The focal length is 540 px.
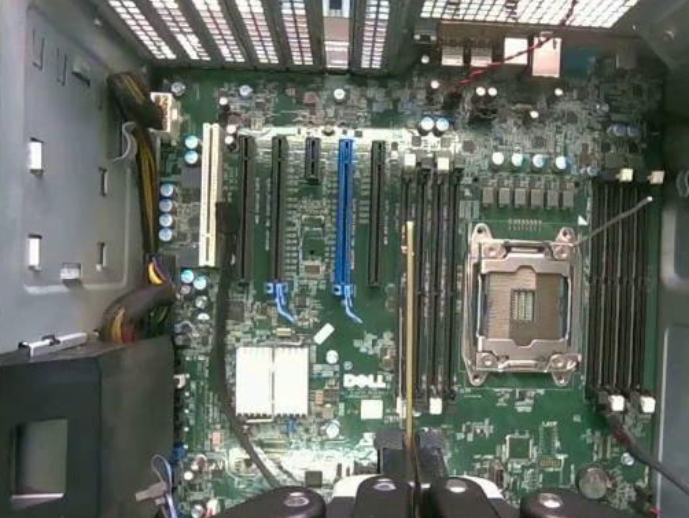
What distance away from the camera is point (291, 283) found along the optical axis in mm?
342

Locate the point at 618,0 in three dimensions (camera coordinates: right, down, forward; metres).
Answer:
(0.142, -0.134, 0.276)

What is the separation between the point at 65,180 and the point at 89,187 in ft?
0.08

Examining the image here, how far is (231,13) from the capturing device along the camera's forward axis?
0.27 m

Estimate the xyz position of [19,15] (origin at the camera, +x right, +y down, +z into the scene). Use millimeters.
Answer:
(-121, -91, 212)

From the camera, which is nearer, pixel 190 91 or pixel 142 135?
pixel 142 135

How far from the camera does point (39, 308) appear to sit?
0.23 metres

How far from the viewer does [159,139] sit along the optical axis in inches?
13.43

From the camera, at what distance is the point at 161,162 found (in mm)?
344

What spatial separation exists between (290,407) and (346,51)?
0.700 feet

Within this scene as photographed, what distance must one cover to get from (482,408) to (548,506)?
0.25m

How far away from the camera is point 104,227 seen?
0.29m

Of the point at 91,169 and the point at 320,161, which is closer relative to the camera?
the point at 91,169

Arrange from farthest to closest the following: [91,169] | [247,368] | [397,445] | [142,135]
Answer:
[247,368] > [142,135] > [91,169] > [397,445]

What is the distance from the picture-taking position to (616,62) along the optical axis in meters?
0.33

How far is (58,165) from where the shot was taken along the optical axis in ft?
0.79

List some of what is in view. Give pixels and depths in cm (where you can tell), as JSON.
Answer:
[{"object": "green motherboard", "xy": [309, 357], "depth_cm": 34.0}, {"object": "square silver processor socket", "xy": [520, 304], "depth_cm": 33.9}, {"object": "ram", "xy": [409, 342]}]

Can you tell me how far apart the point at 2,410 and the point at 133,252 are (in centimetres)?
14.2
